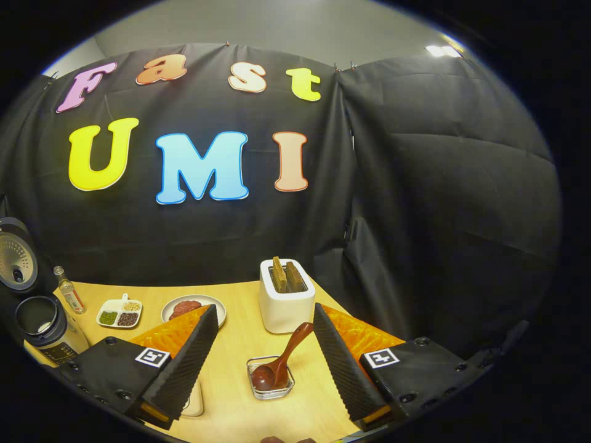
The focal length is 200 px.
is pixel <308, 216> further away than 200 cm from cam
Reply YES or NO.
NO

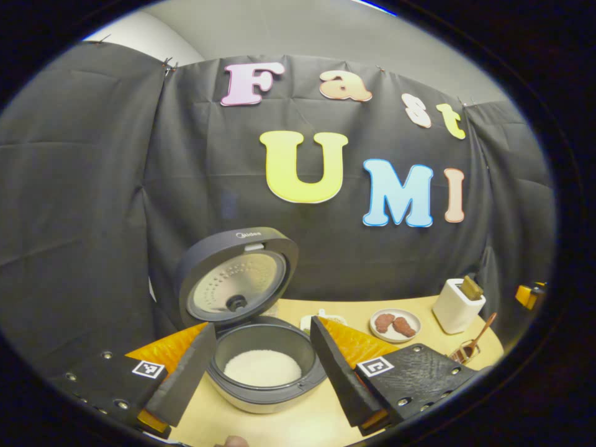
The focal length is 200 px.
is pixel <418, 166> further away than 190 cm from cam
Reply YES or NO.
NO

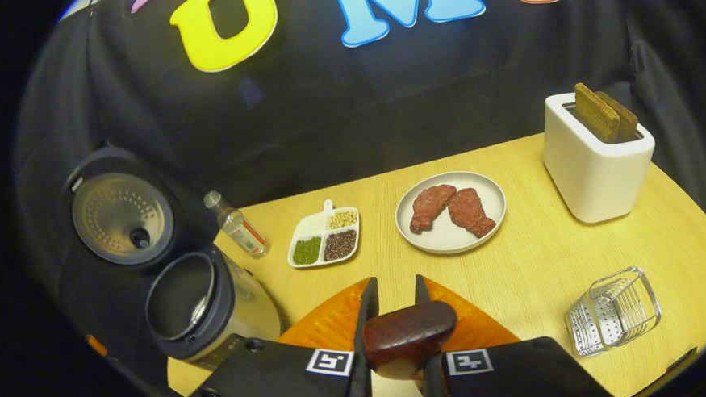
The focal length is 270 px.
is the white toaster near <598, 160> further away than 9 cm from cam
Reply YES or NO.
YES

